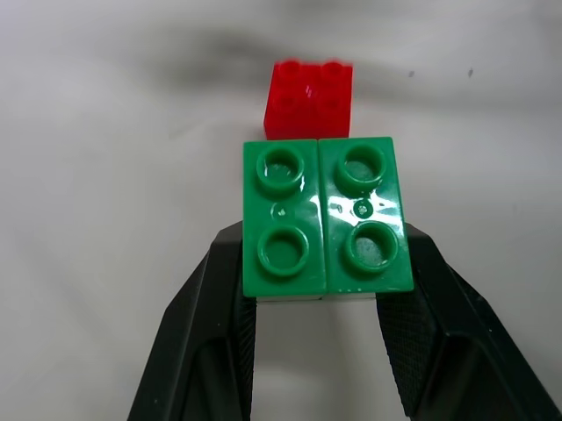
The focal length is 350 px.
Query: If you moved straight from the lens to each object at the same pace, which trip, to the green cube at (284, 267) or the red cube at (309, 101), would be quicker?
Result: the green cube
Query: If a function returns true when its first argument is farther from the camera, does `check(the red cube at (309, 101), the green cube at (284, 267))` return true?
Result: yes
